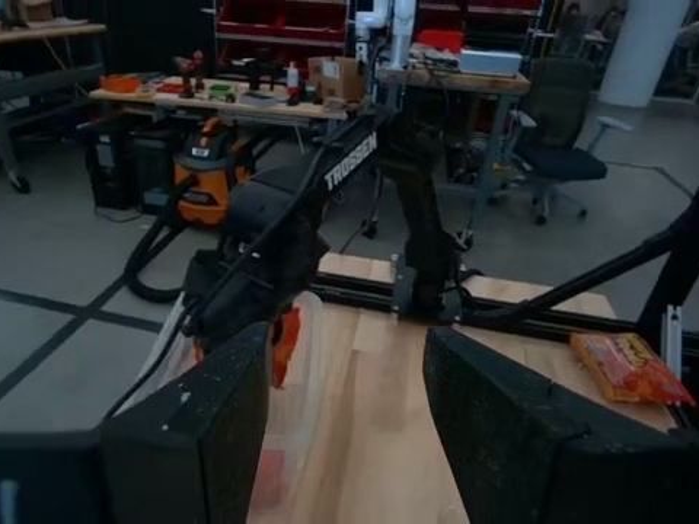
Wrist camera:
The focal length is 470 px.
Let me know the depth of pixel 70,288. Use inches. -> About 87.5 inches.
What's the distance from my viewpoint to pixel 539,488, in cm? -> About 6.6 centimeters.
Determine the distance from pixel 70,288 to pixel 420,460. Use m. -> About 2.191 meters.
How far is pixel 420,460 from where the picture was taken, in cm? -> About 60.5 centimeters.
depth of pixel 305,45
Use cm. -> About 417.5 centimeters.
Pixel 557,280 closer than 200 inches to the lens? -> Yes.
